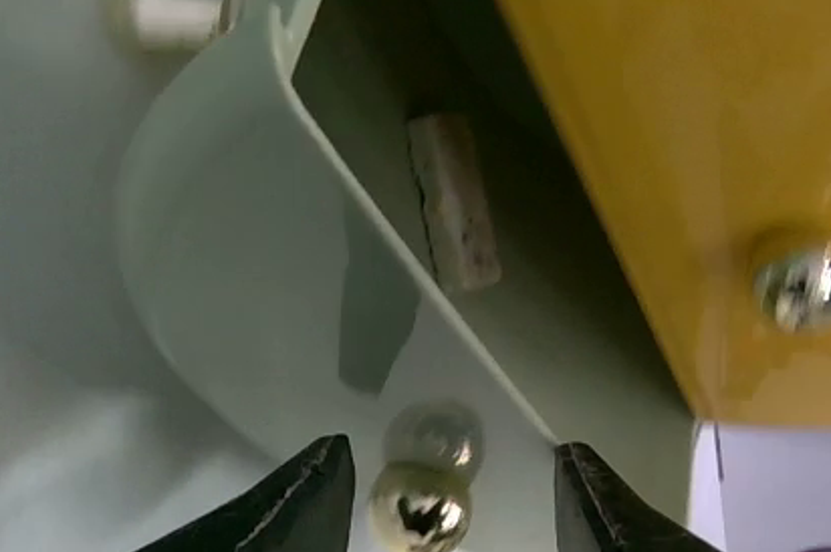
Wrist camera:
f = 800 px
If this photo were flipped top to bottom, would the metal ball knob seen at (x=420, y=506) appear to the left or right of the smaller knob seen at (x=805, y=289)?
left
Which word wrongly describes where the smaller knob seen at (x=805, y=289) is relative to the metal ball knob seen at (x=420, y=506), left or right?
left
